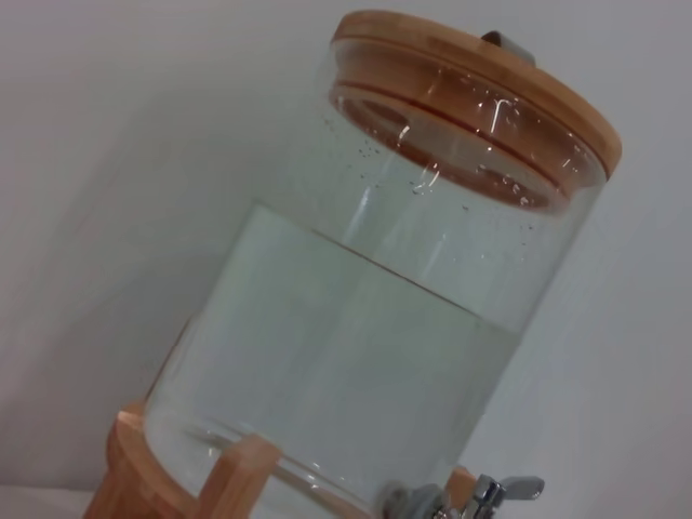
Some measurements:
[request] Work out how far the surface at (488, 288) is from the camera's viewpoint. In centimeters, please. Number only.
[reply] 29.1
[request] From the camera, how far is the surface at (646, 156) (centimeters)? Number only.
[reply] 62.5
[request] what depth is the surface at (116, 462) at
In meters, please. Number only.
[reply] 0.274
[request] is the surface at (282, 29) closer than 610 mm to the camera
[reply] yes
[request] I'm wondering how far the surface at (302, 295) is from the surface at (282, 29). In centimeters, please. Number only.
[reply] 19.4
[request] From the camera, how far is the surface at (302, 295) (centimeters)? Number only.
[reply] 27.8
